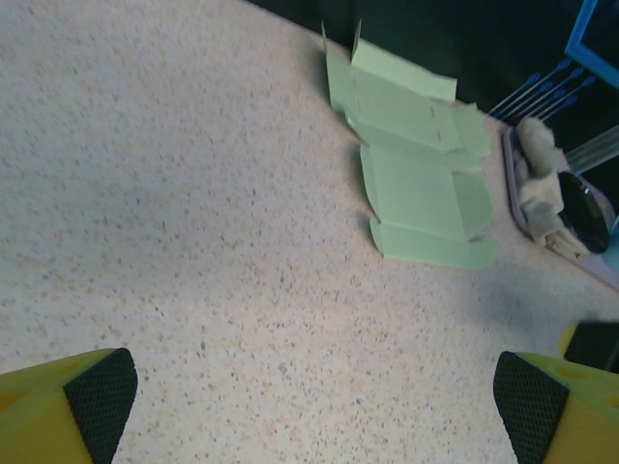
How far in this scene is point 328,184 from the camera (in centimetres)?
39.4

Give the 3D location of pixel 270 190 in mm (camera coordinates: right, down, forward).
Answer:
(-37, -38, 354)

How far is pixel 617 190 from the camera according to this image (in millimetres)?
728

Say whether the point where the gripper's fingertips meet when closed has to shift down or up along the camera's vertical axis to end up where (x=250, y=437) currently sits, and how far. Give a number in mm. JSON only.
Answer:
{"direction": "down", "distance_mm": 108}

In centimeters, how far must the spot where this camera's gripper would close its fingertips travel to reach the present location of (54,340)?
20.7

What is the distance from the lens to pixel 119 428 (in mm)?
87

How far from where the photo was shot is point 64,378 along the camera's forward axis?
0.238 feet

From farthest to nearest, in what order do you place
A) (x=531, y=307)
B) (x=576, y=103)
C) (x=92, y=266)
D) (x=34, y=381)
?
(x=576, y=103) → (x=531, y=307) → (x=92, y=266) → (x=34, y=381)

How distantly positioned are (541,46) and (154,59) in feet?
1.75

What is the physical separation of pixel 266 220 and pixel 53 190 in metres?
0.16

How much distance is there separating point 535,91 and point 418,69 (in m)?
0.23

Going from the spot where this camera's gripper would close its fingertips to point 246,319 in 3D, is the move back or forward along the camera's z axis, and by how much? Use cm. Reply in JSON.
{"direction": "forward", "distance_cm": 19.8}

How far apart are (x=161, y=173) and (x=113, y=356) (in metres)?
0.24

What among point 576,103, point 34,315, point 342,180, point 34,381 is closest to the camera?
point 34,381

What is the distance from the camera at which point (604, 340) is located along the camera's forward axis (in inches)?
11.71

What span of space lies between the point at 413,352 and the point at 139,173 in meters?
0.29

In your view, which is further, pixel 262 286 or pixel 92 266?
pixel 262 286

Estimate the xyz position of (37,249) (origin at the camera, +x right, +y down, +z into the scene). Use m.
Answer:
(-0.176, 0.012, 0.240)

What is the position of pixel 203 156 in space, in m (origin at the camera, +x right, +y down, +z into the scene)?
(-0.094, -0.067, 0.332)

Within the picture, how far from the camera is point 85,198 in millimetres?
268

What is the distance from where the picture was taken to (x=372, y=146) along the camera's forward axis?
1.503 feet

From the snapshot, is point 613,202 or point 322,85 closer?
point 322,85

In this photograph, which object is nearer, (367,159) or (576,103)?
(367,159)

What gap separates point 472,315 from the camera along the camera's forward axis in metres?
0.42

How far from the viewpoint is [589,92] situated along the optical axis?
633 mm

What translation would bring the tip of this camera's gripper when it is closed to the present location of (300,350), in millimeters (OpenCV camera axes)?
(-9, 61, 209)
